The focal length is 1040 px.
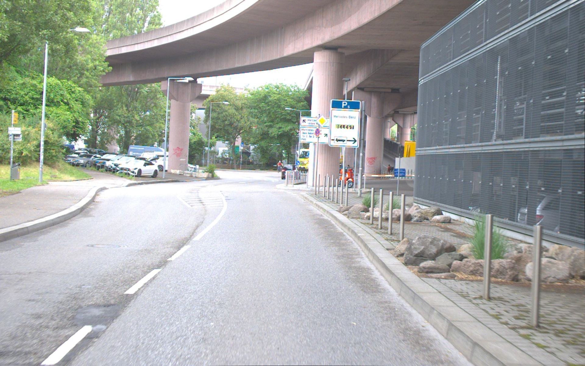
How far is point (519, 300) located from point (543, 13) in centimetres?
1216

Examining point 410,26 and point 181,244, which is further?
point 410,26

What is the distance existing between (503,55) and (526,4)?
7.95 ft

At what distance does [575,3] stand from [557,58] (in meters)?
1.41

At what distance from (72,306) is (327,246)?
977 centimetres

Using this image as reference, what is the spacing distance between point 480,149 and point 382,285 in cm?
1528

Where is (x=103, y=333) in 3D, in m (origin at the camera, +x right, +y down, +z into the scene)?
(-1.69, 1.38, 9.45)

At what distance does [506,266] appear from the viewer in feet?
43.9

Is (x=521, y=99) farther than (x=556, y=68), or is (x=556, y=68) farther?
(x=521, y=99)

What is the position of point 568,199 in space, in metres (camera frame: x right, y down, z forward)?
(5.20, 0.38, 19.56)

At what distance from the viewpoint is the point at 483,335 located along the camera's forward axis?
352 inches

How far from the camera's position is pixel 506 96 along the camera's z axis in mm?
25453

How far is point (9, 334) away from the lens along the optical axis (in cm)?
924

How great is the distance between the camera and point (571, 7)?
20.0 m

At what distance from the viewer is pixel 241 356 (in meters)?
8.43

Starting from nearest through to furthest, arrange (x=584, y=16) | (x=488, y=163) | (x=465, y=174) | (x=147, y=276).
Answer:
(x=147, y=276) < (x=584, y=16) < (x=488, y=163) < (x=465, y=174)

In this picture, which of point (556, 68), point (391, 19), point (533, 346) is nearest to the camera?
point (533, 346)

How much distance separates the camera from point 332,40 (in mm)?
65004

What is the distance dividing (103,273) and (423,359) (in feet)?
23.5

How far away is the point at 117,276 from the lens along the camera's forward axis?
1436 centimetres

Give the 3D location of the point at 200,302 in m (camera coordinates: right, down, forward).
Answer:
(-1.01, 1.38, 11.79)

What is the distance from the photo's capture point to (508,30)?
83.7 ft
